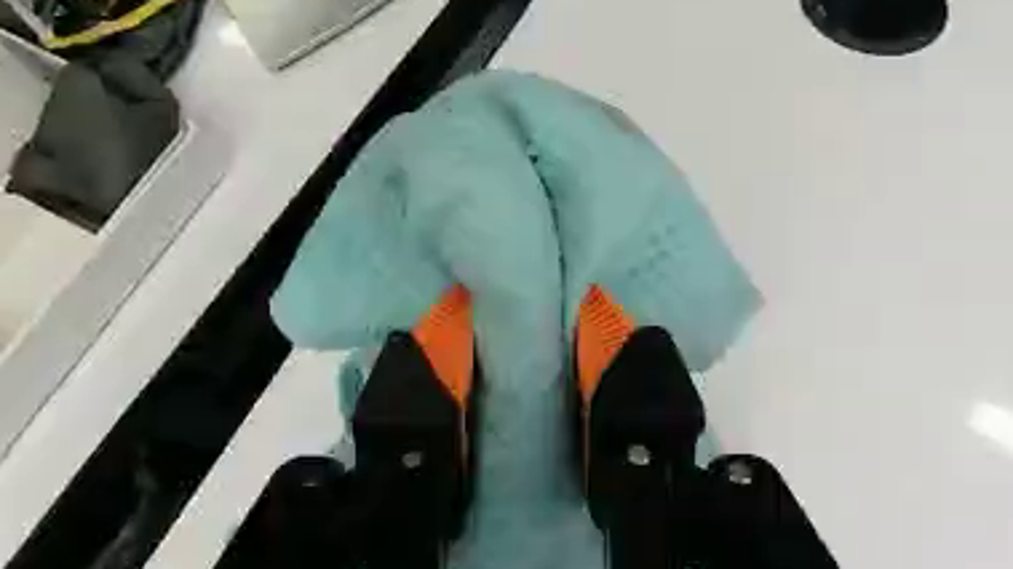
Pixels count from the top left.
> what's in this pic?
A gripper with orange tips closing around a crumpled piece of blue-green fabric above a shiny white surface.
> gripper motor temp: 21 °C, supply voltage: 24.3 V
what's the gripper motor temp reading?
The gripper motor temp is 21 °C.
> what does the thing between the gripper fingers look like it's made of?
Soft fabric
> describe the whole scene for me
A black gripper with orange fingertips is around a bunched-up teal cloth over a glossy white surface. A dark strip runs diagonally on the left, with a dark grey item and some other clutter in the upper left corner. A round black shape is partly visible at the top right.
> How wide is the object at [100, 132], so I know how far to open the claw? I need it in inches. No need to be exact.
approximately 3 inches
